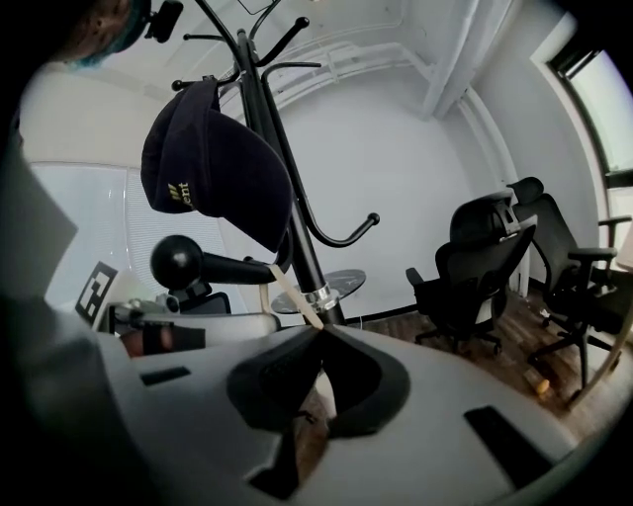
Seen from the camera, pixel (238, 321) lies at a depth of 8.6 centimetres.
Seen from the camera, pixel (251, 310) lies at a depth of 179.4 centimetres.
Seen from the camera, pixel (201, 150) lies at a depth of 8.9 centimetres.
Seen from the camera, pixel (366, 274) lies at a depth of 145.2 centimetres.
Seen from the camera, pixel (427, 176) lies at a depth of 117.5 centimetres.
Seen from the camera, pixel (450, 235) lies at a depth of 47.3 centimetres.
